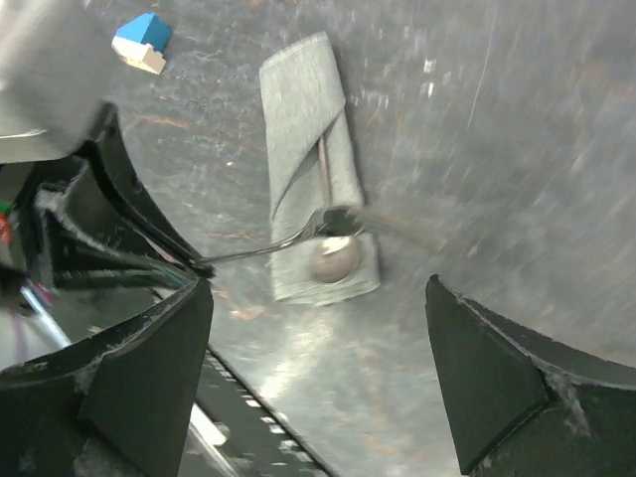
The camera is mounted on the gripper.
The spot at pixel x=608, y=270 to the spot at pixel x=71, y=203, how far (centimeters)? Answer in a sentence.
As the crow flies, the spot at pixel x=608, y=270 to the spot at pixel x=71, y=203 is 35.3 centimetres.
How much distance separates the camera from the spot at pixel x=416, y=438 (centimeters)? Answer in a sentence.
The distance from the camera to the spot at pixel x=416, y=438 is 34.8 centimetres.
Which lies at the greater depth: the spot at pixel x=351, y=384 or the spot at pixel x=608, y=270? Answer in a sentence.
Between the spot at pixel x=351, y=384 and the spot at pixel x=608, y=270, the more distant from the lens is the spot at pixel x=351, y=384.
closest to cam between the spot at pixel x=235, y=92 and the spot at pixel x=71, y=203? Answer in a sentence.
Looking at the spot at pixel x=235, y=92 and the spot at pixel x=71, y=203, what sits nearer the lens is the spot at pixel x=71, y=203.
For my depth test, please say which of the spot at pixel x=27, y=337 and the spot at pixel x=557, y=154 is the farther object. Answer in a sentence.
Comparing how far the spot at pixel x=27, y=337 and the spot at pixel x=557, y=154 are from the camera, the farther is the spot at pixel x=27, y=337.
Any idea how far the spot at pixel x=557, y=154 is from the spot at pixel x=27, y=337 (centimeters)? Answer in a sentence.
The distance of the spot at pixel x=557, y=154 from the spot at pixel x=27, y=337 is about 61.7 centimetres.
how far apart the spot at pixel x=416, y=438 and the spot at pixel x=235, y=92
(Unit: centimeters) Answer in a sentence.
The direct distance between the spot at pixel x=416, y=438 and the spot at pixel x=235, y=92 works out to 39.6 centimetres.
